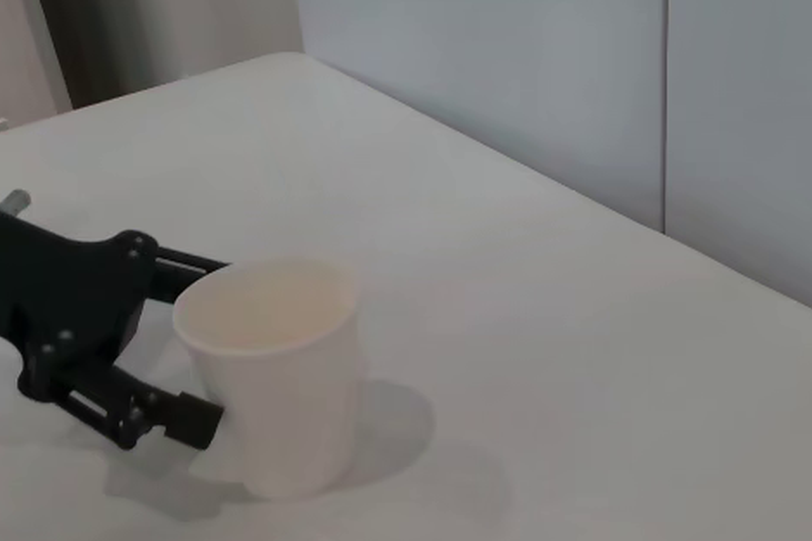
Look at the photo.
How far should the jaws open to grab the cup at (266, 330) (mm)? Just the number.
60

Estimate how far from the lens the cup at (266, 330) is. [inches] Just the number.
17.2

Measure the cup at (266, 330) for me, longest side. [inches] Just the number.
3.8

